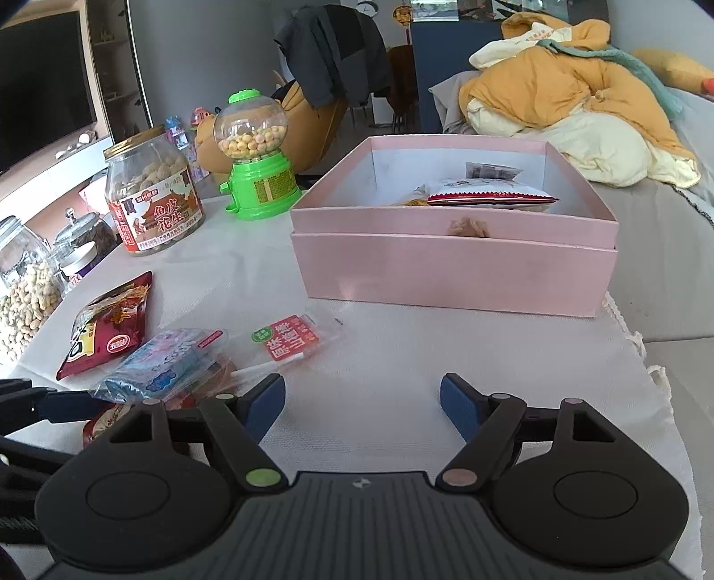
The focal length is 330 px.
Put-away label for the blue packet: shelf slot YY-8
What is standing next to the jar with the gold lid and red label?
A green dispenser with a clear round top is standing next to the jar.
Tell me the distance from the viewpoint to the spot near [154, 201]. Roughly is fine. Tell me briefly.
About 31cm.
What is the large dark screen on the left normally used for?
It is normally used for watching shows and videos.
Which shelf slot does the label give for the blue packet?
Slot YY-8
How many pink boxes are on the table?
One pink box
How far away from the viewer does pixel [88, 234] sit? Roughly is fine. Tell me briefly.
51cm, roughly.
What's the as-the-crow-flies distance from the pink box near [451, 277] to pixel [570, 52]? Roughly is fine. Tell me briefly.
Estimated: 100cm.
